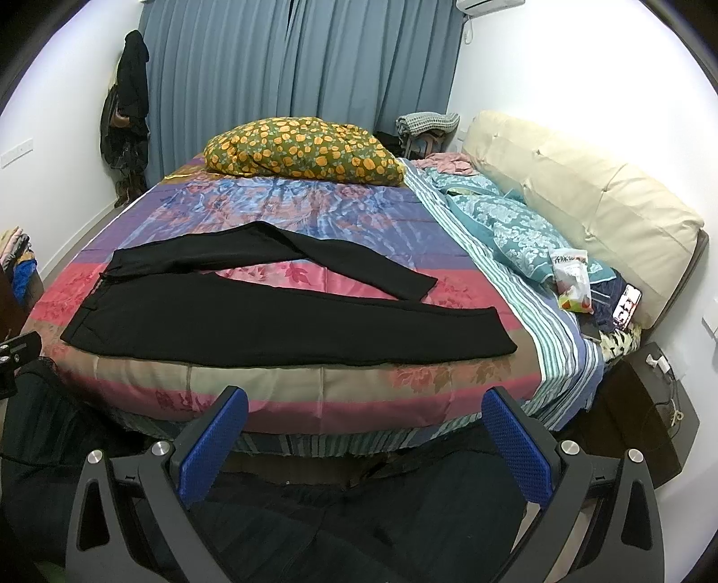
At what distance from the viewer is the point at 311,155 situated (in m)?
1.024

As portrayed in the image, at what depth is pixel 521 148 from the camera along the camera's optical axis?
1.011 m

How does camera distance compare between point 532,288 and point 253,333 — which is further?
point 532,288

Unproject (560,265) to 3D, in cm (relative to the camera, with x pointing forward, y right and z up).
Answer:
(61.6, 55.9, 11.9)

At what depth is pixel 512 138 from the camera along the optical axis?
1.066 m

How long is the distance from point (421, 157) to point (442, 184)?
1112 mm

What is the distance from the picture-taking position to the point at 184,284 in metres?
0.452

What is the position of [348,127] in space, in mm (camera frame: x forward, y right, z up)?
(1139, -70, 892)

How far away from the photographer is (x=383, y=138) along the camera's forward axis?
219.7cm

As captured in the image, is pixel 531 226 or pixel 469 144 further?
pixel 469 144

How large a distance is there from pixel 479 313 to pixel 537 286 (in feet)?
1.088

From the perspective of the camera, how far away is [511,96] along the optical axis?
1.159 meters

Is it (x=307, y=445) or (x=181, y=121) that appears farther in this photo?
(x=181, y=121)

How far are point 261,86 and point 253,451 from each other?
2515 mm

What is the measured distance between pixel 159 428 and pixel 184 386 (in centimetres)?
18.4

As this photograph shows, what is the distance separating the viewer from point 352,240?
0.743 m

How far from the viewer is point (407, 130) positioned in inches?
77.75
